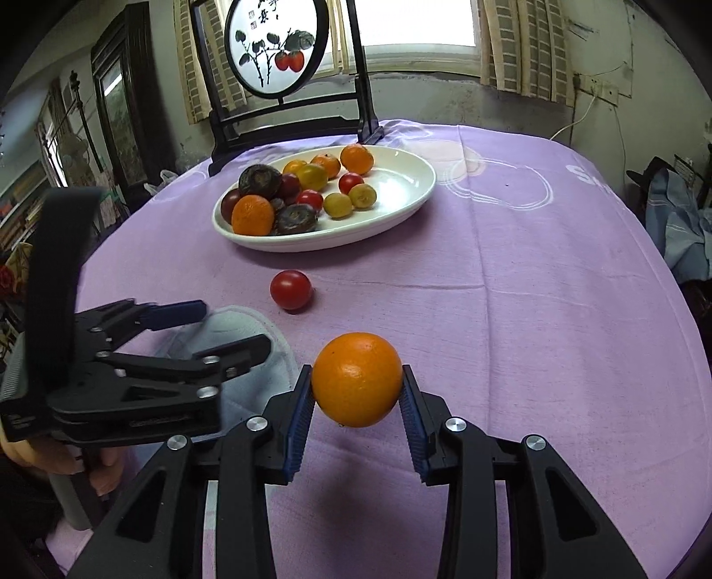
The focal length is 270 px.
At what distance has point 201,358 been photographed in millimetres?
119

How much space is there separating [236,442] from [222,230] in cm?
21.4

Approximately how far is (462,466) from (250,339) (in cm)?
12.7

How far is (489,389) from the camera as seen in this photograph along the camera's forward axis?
13.9 cm

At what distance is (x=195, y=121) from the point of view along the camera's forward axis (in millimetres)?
893

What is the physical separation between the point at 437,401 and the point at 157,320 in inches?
7.50

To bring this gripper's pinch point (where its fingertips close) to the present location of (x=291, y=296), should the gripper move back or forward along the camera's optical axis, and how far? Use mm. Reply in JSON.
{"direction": "forward", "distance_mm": 56}

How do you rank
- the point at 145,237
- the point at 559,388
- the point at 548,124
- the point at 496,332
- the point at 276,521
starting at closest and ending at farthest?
the point at 276,521 < the point at 559,388 < the point at 496,332 < the point at 145,237 < the point at 548,124

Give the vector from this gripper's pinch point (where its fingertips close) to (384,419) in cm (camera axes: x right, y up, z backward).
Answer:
(1.3, -2.6, -1.0)

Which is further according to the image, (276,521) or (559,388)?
(559,388)

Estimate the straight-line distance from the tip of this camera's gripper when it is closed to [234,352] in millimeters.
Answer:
68

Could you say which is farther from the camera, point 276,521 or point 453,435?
point 276,521

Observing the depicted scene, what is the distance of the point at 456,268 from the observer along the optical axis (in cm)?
20.8

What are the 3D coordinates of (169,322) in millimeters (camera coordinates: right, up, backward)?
(-143, -15, -173)

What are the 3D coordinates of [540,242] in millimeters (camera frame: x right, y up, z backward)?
(172, 57, -212)

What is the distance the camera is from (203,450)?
6.6cm

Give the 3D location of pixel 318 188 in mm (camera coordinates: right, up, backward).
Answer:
(-46, 138, -306)

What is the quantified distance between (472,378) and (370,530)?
0.101 meters

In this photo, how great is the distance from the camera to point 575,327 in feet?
0.494

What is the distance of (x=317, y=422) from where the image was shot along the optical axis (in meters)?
0.142

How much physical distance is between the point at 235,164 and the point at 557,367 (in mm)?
628

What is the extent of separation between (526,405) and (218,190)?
48.7cm

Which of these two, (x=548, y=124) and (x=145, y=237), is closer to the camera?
(x=145, y=237)

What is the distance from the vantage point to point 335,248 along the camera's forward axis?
24.2cm

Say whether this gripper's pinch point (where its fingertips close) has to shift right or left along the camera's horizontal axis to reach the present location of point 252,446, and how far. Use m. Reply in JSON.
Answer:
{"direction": "left", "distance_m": 0.031}

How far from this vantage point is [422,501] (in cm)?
10.6

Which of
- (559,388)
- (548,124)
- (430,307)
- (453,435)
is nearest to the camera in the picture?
(453,435)
